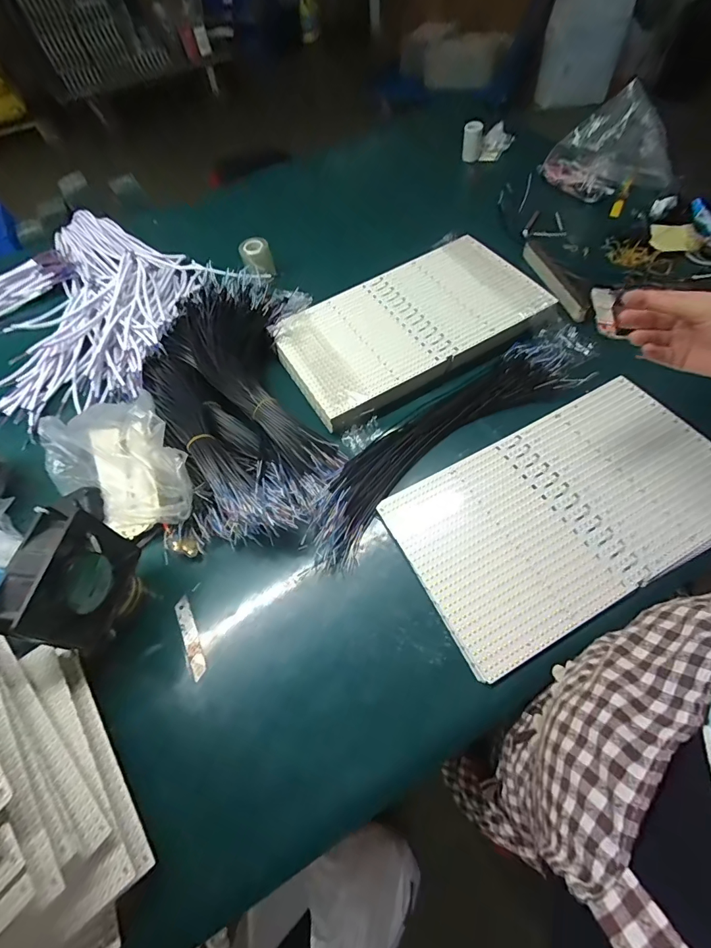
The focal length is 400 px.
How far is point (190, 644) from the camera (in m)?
0.473
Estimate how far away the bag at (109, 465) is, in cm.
54.3
